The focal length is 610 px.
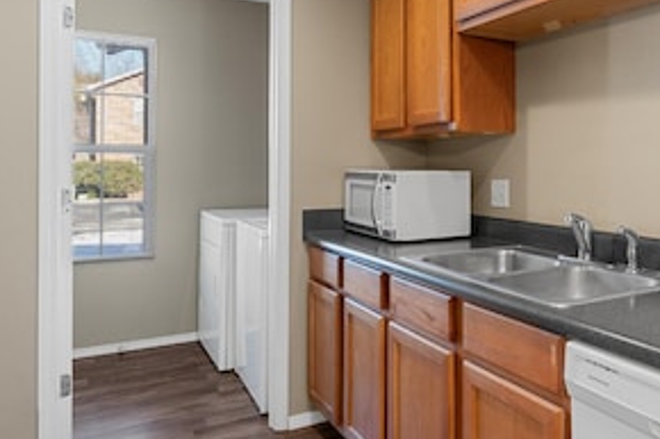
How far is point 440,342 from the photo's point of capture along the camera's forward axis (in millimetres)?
1871

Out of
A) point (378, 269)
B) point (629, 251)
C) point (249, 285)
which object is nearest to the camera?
point (629, 251)

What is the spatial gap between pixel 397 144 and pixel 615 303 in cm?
191

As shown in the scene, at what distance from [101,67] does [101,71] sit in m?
0.03

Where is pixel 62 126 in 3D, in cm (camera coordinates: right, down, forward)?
(-102, -39, 270)

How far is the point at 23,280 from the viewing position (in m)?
2.70

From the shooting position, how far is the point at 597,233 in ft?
6.56

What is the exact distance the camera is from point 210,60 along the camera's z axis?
4.49m

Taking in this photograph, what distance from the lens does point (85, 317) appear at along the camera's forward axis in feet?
14.4

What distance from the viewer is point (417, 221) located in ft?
8.55

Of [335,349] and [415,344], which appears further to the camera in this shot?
[335,349]

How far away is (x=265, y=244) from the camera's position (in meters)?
3.22

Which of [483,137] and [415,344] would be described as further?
[483,137]

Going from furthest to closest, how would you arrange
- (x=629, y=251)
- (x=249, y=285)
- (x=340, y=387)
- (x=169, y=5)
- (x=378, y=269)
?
(x=169, y=5) → (x=249, y=285) → (x=340, y=387) → (x=378, y=269) → (x=629, y=251)

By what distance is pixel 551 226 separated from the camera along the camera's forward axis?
2280 mm

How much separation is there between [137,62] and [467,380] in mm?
3507

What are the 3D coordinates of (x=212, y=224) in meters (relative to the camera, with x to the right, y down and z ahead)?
(-0.68, 0.00, 4.10)

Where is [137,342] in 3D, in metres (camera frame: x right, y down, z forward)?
(-1.19, 0.78, 4.51)

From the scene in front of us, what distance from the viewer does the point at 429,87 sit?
99.4 inches

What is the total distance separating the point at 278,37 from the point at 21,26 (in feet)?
3.25

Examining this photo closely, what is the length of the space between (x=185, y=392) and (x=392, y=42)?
2.21m

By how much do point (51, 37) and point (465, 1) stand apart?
5.35 ft

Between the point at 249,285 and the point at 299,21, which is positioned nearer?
the point at 299,21
